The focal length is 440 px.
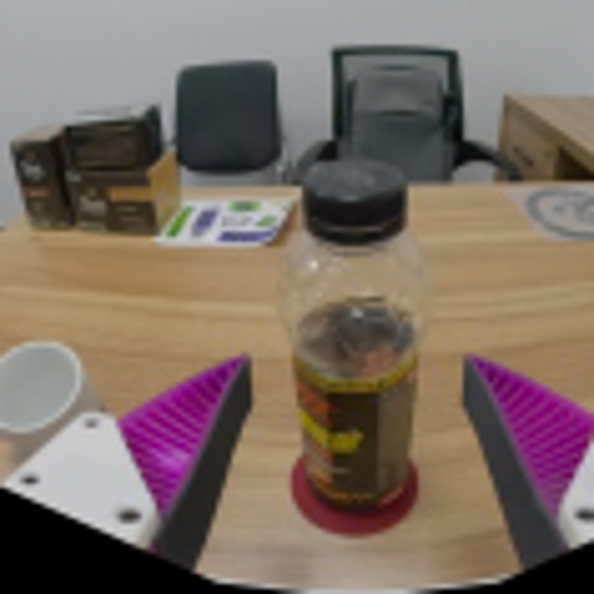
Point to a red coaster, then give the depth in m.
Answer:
(359, 521), 0.273 m

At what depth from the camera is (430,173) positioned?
3.903ft

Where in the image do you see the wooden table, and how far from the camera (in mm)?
(551, 319), 409 mm

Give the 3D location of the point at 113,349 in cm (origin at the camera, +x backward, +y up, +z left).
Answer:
(-42.3, -6.2, 18.9)

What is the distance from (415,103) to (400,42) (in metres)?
0.505

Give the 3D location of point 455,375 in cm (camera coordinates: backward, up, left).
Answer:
(-37.1, -7.4, -13.7)

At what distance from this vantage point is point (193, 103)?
4.642 ft

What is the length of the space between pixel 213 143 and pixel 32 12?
1188mm

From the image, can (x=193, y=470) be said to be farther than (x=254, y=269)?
No

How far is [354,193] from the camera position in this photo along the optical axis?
0.154m

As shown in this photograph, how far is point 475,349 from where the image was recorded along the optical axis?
39.1 centimetres

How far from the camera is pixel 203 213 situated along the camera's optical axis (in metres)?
0.648

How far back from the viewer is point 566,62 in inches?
55.72

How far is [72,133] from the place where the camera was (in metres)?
0.528

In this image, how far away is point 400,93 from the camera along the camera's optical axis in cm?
115.3

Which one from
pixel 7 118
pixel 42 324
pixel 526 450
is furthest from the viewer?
pixel 7 118

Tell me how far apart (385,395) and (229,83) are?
144.3 centimetres

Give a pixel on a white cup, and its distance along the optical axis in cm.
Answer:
[27,390], 29.7 cm

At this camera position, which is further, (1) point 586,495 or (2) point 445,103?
(2) point 445,103

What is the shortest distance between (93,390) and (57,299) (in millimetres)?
256
